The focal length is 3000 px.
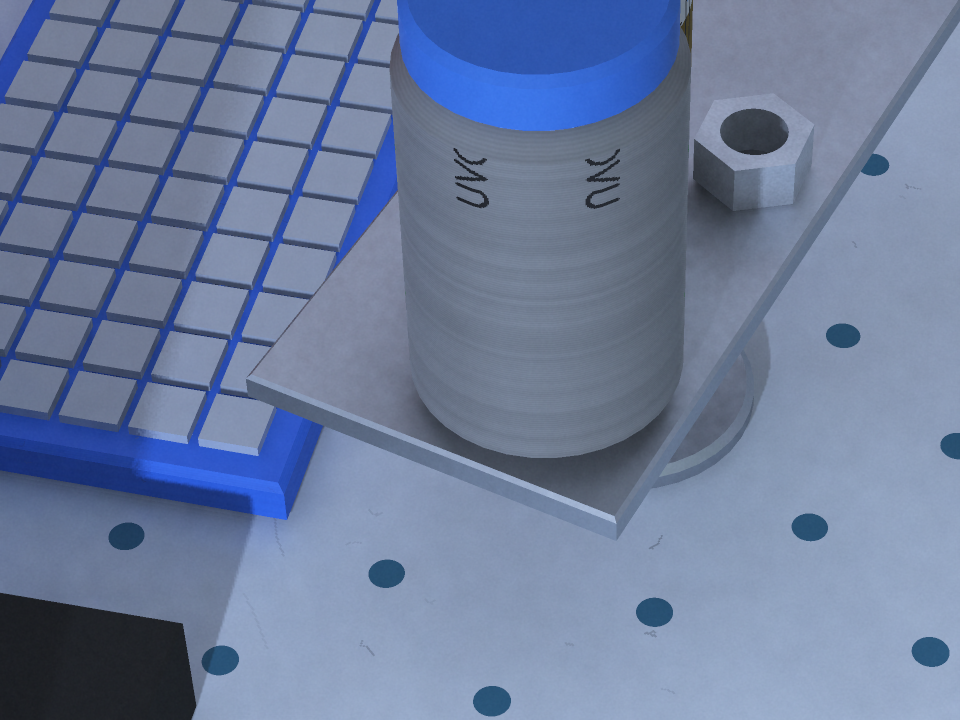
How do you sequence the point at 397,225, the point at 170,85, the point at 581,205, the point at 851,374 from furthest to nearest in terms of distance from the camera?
1. the point at 170,85
2. the point at 851,374
3. the point at 397,225
4. the point at 581,205

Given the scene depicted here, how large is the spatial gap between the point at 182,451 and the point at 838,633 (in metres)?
0.173

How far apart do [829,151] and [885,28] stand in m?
0.049

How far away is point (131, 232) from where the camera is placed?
822 mm

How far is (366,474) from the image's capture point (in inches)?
30.78

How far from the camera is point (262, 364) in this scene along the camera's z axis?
2.285 ft

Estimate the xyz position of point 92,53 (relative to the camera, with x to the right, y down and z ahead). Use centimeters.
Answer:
(-11.4, -9.0, 87.9)

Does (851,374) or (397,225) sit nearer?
(397,225)

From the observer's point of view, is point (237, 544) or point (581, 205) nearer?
point (581, 205)

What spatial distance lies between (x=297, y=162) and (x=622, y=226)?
0.773 feet

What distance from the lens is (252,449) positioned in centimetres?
76.7

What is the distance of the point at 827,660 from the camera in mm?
736

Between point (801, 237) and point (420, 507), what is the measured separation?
12.7 centimetres

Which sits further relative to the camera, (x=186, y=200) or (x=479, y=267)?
(x=186, y=200)

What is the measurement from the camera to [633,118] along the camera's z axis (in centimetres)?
60.5

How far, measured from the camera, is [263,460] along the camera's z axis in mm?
768

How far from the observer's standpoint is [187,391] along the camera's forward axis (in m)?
0.781

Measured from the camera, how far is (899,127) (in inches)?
34.13

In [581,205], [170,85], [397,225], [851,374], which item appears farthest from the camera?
[170,85]

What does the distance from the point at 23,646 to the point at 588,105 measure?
0.674ft

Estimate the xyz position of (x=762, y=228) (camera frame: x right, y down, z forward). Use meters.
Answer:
(0.068, -0.032, 0.722)

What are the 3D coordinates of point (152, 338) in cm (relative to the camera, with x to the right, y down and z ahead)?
(-8.7, -0.6, 79.4)

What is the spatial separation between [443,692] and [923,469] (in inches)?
5.59
